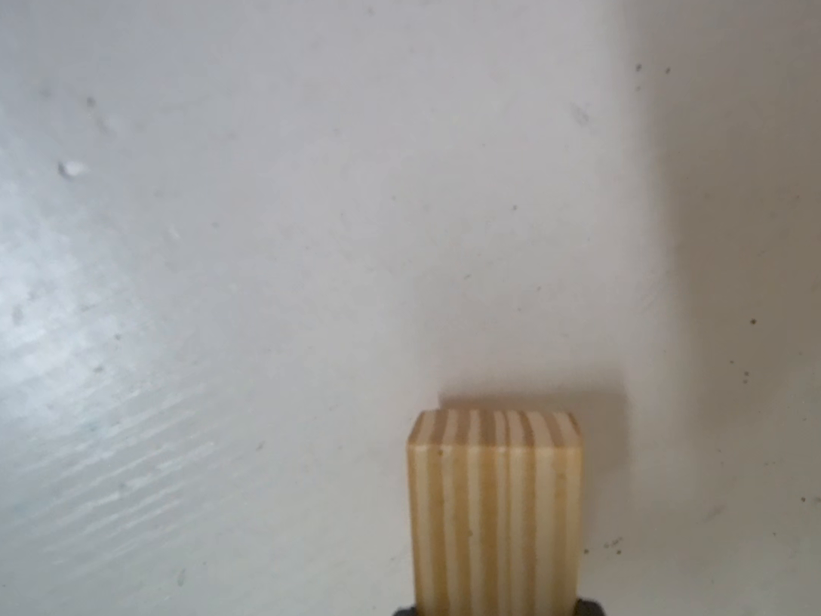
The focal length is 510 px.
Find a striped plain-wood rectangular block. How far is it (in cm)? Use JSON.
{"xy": [496, 466], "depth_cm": 8.8}
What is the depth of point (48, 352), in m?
0.087
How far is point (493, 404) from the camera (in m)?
0.118
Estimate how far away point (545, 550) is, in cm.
9.1
